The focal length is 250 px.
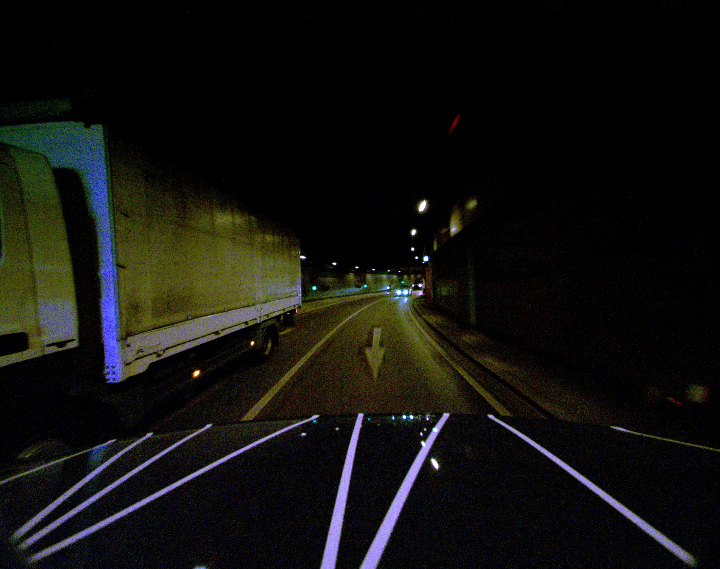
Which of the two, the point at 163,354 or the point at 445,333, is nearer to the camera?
the point at 163,354

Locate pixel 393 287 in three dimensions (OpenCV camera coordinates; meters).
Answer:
(7.12, 0.16, 55.61)

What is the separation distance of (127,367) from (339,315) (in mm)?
12470

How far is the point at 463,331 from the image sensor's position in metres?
8.13

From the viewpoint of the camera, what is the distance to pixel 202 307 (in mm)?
3110

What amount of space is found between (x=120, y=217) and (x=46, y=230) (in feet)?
1.44

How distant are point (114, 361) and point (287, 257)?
431 cm

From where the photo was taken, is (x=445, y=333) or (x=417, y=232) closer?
(x=445, y=333)

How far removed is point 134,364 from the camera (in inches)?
86.9

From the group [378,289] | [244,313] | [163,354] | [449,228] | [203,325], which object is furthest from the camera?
[378,289]

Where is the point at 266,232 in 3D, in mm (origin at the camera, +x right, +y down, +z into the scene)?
(-1896, -1093, 5053)

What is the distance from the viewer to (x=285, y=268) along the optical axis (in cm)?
608

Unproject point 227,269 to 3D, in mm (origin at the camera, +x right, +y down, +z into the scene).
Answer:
(-1945, -252, 3673)

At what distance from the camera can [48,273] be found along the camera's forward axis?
5.83ft

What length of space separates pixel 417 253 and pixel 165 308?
95.9 feet

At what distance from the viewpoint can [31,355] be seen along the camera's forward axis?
65.4 inches

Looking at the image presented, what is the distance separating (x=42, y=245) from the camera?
1741mm

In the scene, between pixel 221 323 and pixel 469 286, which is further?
pixel 469 286

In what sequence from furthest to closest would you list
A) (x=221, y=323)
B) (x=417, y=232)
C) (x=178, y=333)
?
1. (x=417, y=232)
2. (x=221, y=323)
3. (x=178, y=333)

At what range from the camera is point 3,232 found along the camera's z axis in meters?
1.85

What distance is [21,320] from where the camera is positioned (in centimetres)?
163

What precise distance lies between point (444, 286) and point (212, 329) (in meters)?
11.5

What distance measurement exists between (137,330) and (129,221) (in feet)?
3.15
